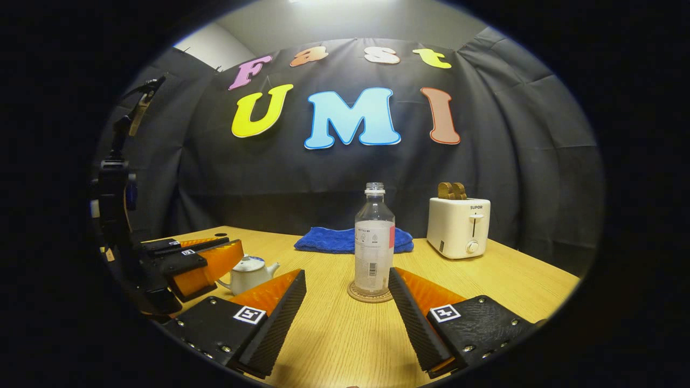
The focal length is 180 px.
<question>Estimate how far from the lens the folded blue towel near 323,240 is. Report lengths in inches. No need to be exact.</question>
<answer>21in.</answer>
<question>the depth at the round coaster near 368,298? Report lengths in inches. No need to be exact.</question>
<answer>10in.</answer>
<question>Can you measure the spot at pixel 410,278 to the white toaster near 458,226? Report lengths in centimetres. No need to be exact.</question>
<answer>32cm.</answer>
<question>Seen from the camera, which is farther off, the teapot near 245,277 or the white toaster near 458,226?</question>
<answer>The white toaster.</answer>
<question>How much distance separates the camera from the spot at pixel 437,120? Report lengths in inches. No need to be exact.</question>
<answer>23in.</answer>
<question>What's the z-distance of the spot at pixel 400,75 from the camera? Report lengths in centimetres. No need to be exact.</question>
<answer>58cm.</answer>
